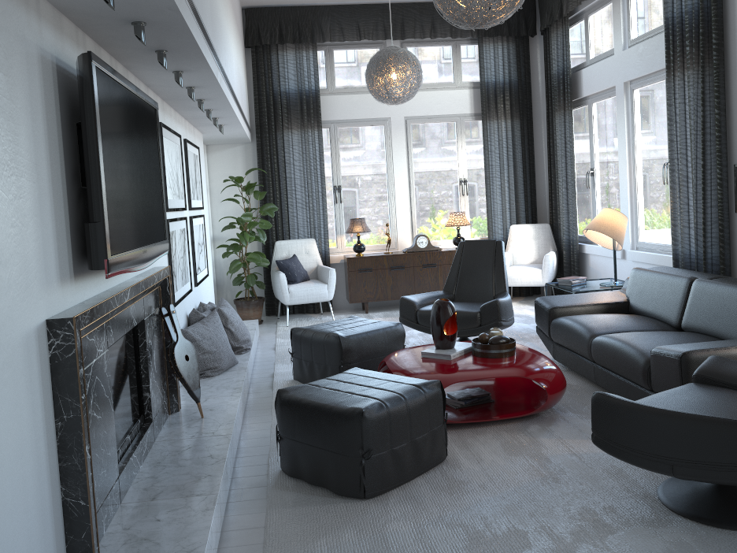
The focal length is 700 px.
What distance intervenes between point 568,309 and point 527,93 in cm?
374

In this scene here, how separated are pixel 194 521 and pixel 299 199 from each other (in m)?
5.34

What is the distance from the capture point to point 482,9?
3.29m

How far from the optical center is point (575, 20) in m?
6.98

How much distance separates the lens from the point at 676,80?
200 inches

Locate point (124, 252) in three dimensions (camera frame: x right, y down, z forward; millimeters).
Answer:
(-869, -86, 2478)

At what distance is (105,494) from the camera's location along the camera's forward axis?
2383mm

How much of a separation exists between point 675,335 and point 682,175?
1.75m

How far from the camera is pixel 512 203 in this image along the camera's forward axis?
7768mm

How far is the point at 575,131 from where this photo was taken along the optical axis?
23.8ft

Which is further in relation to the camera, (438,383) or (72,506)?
(438,383)

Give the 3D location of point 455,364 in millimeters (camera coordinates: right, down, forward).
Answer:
(461, 463, 3732)

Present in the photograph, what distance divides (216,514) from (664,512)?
5.27 ft

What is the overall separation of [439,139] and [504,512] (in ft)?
18.5

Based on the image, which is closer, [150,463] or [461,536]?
[461,536]

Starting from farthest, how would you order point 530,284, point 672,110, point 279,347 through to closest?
point 530,284
point 279,347
point 672,110

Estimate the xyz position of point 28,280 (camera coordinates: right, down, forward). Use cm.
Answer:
(-92, 1, 188)

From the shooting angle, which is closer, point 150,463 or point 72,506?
point 72,506

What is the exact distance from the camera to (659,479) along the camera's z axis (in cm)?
286

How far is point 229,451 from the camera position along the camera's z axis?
10.2 ft

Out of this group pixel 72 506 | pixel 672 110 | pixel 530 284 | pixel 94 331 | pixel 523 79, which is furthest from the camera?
pixel 523 79

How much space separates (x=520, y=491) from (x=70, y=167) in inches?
81.9

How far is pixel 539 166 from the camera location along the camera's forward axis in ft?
25.9
